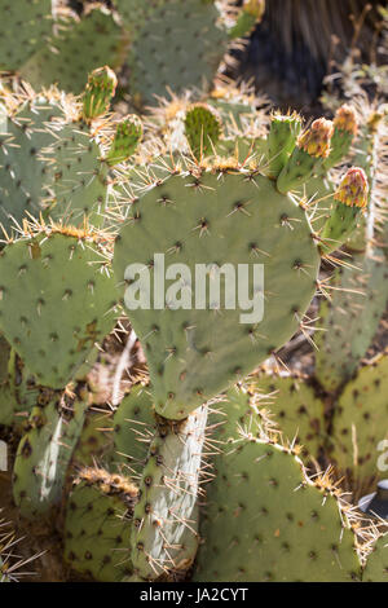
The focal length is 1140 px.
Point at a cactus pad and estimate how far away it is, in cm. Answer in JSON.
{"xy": [100, 525], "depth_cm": 113.8}
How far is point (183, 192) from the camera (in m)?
0.890
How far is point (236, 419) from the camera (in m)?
1.121
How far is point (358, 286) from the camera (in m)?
1.443
